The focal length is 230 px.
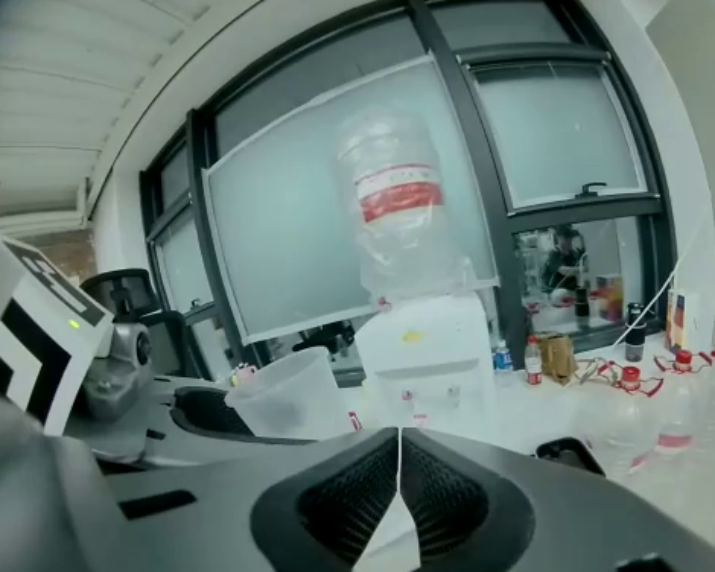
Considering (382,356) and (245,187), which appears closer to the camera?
(382,356)

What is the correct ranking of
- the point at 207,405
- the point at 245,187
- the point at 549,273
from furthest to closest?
the point at 245,187
the point at 549,273
the point at 207,405

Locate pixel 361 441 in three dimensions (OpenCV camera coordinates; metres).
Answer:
(-0.001, 0.065, 0.083)

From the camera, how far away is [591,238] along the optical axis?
0.930m

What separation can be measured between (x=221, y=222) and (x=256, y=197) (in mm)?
365

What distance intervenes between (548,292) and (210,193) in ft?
7.635

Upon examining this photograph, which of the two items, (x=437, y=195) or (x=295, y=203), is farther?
(x=295, y=203)

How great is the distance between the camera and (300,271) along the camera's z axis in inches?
51.92

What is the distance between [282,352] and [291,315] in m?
0.490

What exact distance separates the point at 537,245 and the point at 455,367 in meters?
1.063

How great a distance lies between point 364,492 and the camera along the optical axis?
0.218 ft

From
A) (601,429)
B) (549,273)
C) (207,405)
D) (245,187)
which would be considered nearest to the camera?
(207,405)

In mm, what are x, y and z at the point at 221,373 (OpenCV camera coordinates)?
(-1259, 740, 1910)

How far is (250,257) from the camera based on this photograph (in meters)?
1.460

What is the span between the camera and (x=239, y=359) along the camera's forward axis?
59.22 inches

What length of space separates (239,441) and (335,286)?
115.6 cm

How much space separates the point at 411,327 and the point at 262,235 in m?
1.223

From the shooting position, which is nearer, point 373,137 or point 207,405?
point 207,405

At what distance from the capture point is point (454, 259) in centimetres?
50.7

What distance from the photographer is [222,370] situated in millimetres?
1889

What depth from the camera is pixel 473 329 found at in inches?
16.25

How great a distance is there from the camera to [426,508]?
6.2cm

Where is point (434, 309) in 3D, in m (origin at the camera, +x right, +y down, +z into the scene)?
(0.171, 0.051, 0.493)
